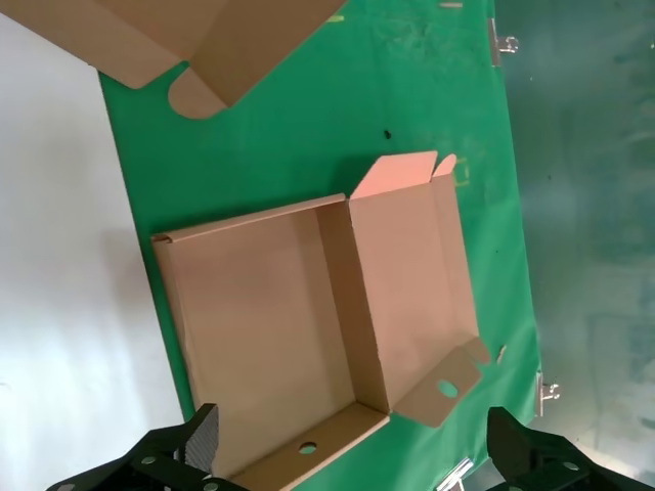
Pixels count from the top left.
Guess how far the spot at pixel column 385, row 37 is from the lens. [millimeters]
459
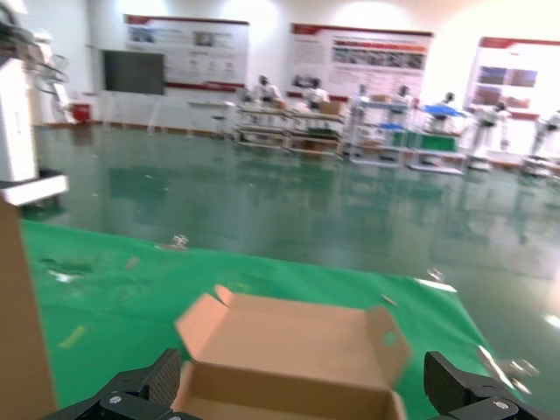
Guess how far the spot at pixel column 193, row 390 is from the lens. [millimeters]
380
